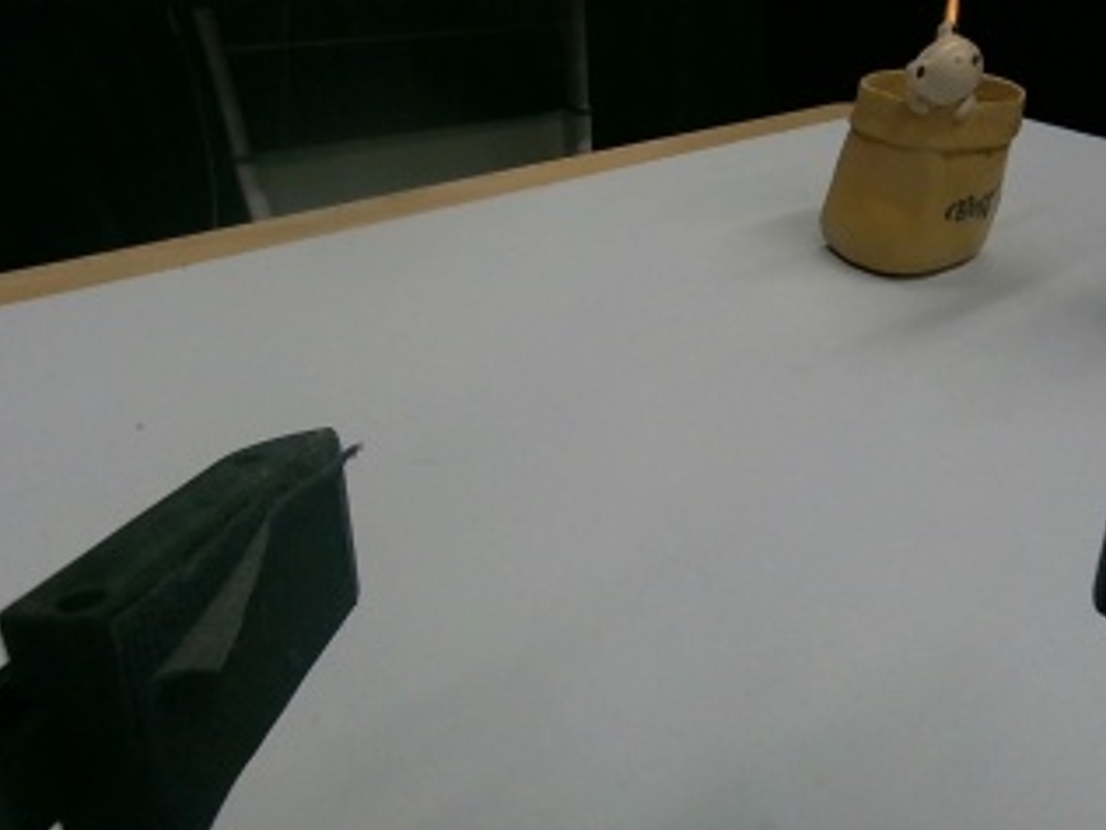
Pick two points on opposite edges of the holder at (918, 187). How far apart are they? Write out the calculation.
Real span ≈ 7.3 cm
Edge pixels: (843, 148), (997, 192)
Span in pixels = √((997 − 843)² + (192 − 148)²) = 160 px
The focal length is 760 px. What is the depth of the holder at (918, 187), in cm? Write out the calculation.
Distance from the camera = focal length × real span / span in pixels = 760 × 7.3 / 160 = 34.7 cm
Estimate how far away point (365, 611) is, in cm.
19.3
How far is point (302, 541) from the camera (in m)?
0.075
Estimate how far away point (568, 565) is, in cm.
20.7
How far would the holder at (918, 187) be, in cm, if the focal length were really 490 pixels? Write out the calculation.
Distance from the camera = focal length × real span / span in pixels = 490 × 7.3 / 160 = 22.4 cm
